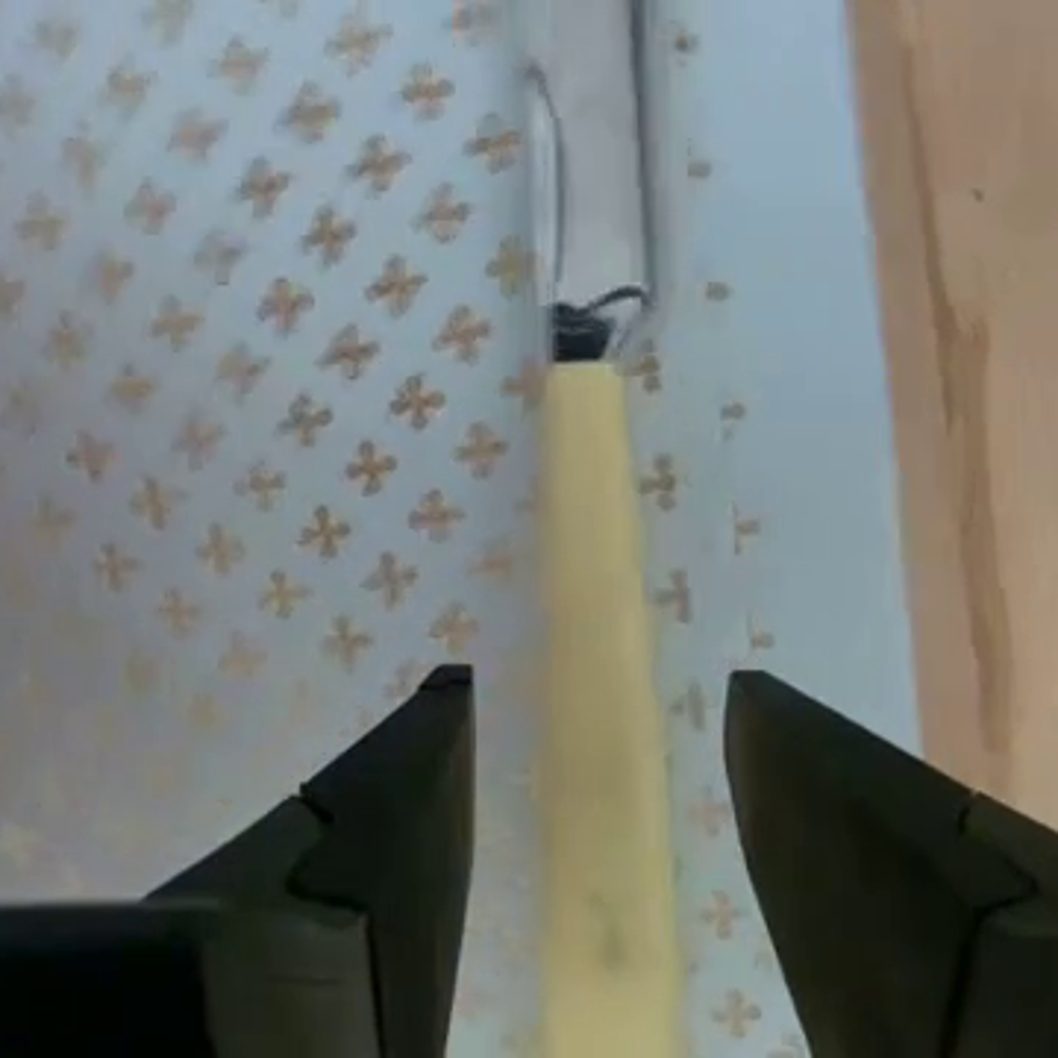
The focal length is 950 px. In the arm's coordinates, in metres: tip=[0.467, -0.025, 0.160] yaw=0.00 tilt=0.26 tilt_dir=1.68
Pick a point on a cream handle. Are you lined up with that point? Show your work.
Cream handle: pixel (606, 944)
Spot straight below the gripper: (588, 670)
Gap right in the image ≈ 0.003 m
Gap up in the image ≈ -0.038 m
Image right, in the arm's axes = (cos(yaw), sin(yaw)) = (cos(0.00), sin(0.00)) = (1.000, 0.000)
Image up, in the arm's axes = (-sin(yaw), cos(yaw)) = (0.000, 1.000)
Move = gap right × image right + gap up × image up = 0.003 × (1.000, 0.000) + (-0.038) × (0.000, 1.000) = (0.003, -0.038) m
Target = tip + move = (0.467, -0.025) + (0.003, -0.038) = (0.470, -0.063) m
Length of the move = √(0.003² + (-0.038)²) = 0.038 m
Lined up (within 0.02 m)? 0.038 ≥ 0.02, so no
